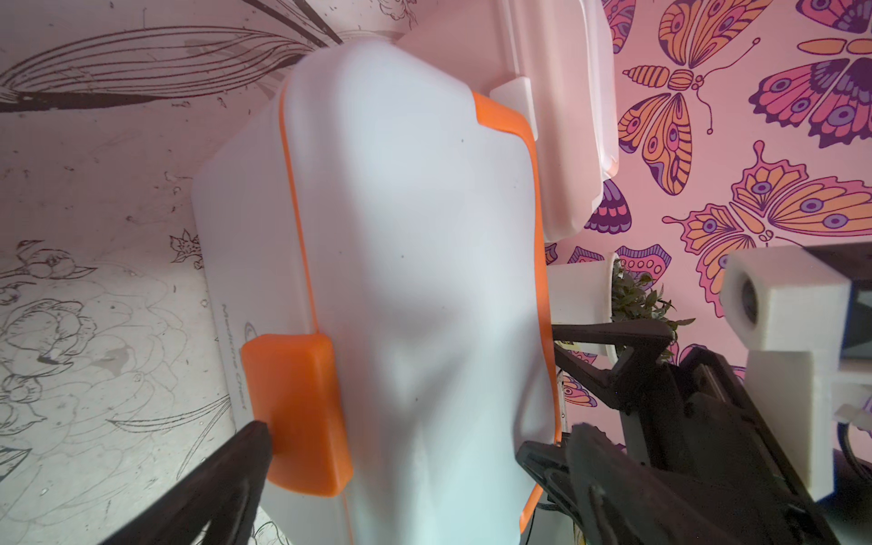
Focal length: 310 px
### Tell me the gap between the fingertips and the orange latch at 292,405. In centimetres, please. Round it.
4 centimetres

